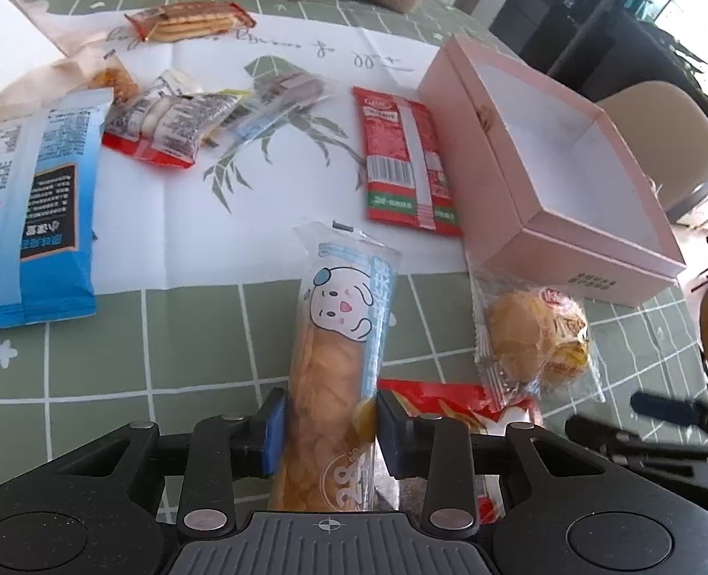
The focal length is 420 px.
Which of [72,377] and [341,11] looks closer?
[72,377]

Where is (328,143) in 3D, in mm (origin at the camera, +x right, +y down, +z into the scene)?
(-16, -97, 269)

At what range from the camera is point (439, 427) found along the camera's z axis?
9.4 centimetres

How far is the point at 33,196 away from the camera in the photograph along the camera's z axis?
0.504ft

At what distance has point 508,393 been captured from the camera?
20.1 centimetres

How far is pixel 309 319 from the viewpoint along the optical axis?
0.148 m

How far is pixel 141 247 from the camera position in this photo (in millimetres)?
187

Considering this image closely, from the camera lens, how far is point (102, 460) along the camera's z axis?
0.235ft

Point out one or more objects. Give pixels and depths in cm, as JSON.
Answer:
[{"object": "long bread stick packet", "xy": [335, 370], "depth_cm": 13.9}]

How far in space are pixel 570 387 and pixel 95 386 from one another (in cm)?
27.1

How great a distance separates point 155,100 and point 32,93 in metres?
0.094

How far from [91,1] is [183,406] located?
40.4 cm

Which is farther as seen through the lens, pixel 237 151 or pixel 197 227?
pixel 237 151

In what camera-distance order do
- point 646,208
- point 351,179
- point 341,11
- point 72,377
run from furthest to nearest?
point 341,11 → point 646,208 → point 351,179 → point 72,377

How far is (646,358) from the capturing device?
29.3 cm

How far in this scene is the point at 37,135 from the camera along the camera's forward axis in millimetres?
167

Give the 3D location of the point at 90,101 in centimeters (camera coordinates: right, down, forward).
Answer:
(-15.3, -11.2, 19.2)

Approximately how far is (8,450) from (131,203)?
0.140 m
